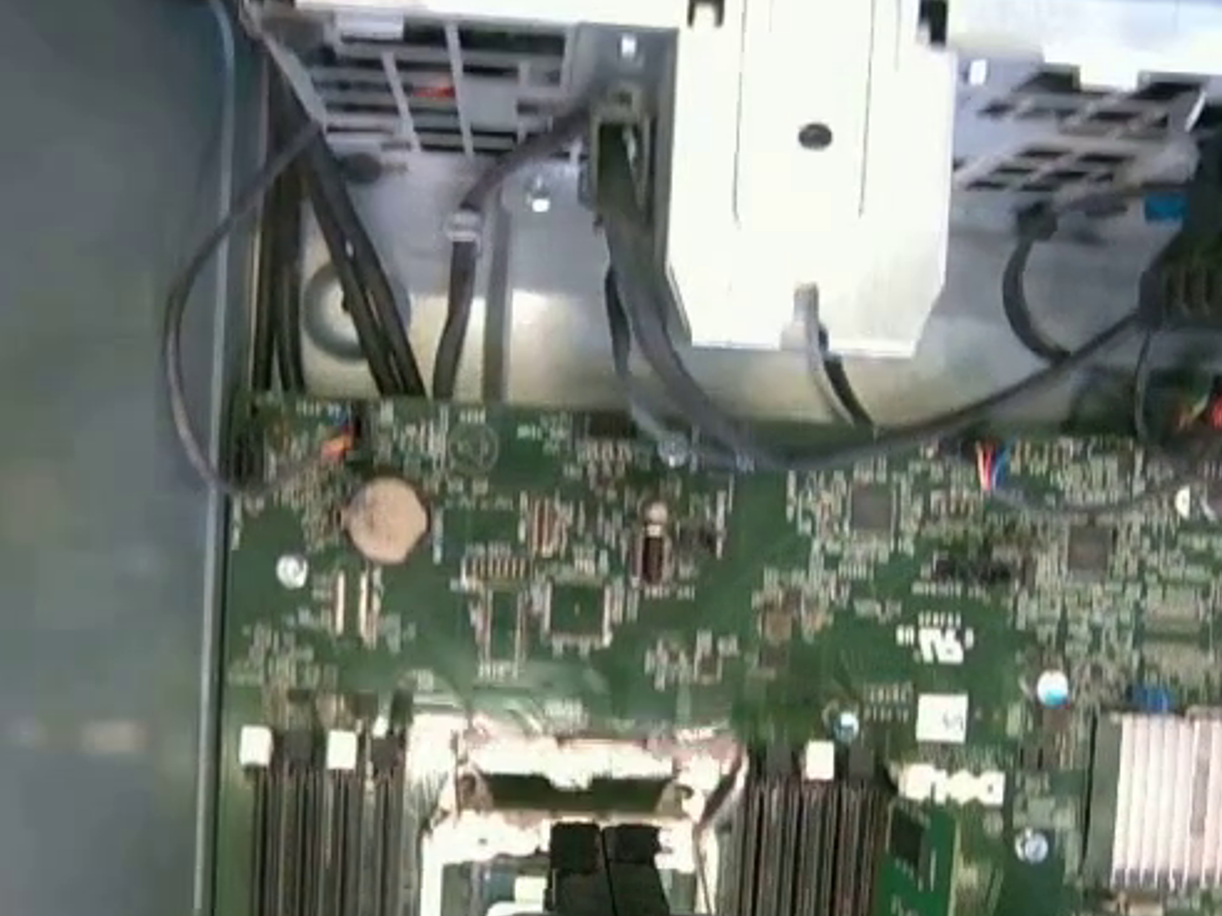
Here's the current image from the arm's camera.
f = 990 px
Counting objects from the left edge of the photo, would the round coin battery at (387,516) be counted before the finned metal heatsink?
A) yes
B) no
A
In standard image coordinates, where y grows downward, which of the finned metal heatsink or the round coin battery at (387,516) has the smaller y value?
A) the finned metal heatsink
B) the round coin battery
B
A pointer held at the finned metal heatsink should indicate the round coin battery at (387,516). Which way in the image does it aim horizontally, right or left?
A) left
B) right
A
